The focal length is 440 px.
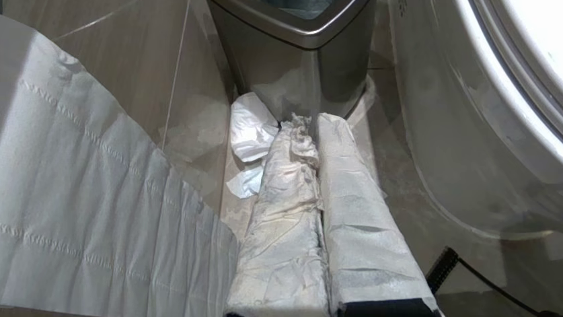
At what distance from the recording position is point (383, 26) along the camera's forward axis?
90.1 cm

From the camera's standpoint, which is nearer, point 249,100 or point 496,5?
point 496,5

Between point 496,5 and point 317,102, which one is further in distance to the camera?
point 317,102

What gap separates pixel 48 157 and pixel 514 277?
0.687 m

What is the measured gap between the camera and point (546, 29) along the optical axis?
1.070 ft

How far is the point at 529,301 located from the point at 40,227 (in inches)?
27.21

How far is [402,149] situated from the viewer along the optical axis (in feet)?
2.564

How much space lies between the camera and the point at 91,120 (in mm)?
195

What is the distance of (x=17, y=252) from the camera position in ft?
0.493

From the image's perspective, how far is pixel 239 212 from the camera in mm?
767

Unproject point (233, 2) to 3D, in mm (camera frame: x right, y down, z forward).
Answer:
(-63, -204, 574)

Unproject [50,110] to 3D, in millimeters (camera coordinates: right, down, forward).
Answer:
(-90, -19, 168)

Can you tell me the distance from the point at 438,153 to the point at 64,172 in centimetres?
56.3

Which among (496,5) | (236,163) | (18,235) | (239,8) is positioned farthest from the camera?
(236,163)

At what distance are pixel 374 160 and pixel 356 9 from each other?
302 mm

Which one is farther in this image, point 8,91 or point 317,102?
point 317,102

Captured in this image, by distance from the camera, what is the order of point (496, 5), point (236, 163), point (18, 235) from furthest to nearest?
point (236, 163)
point (496, 5)
point (18, 235)

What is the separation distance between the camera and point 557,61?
31.5cm

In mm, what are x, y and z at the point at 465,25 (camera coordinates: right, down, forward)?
(159, -116, 385)

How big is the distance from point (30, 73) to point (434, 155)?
592 mm

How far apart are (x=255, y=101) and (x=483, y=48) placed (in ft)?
1.576

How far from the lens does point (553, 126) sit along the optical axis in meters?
0.323

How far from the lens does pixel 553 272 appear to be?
2.169 feet
